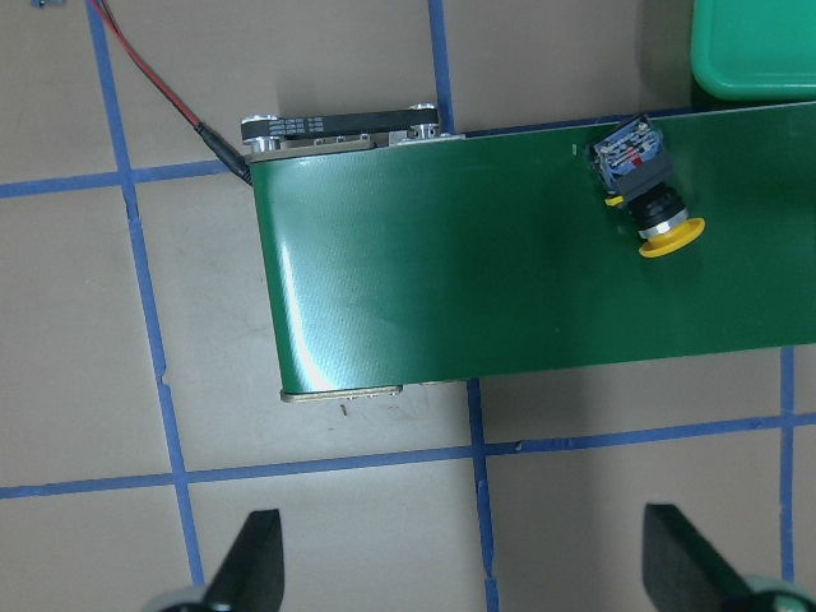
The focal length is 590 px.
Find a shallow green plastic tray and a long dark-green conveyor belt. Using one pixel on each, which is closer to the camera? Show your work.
Shallow green plastic tray: pixel (752, 45), depth: about 40.8 cm
Long dark-green conveyor belt: pixel (451, 260), depth: about 36.8 cm
Compare the depths: 36.8 < 40.8
Answer: long dark-green conveyor belt
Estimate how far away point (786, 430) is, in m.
0.458
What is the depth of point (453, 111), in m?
0.422
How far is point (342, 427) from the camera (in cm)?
46.5
